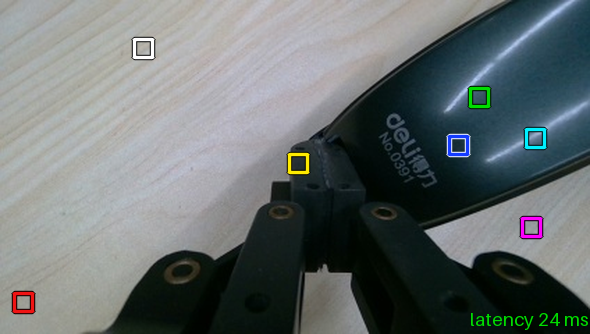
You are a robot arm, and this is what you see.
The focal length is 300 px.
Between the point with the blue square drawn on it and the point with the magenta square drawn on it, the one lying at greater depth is the point with the magenta square drawn on it.
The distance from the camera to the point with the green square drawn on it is 0.078m.
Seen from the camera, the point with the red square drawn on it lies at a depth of 0.110m.
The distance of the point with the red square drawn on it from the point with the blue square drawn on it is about 0.157m.
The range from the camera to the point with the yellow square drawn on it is 0.094m.
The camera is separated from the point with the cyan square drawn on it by 0.075m.
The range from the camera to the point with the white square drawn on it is 0.134m.
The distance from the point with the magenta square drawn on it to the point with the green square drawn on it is 0.078m.
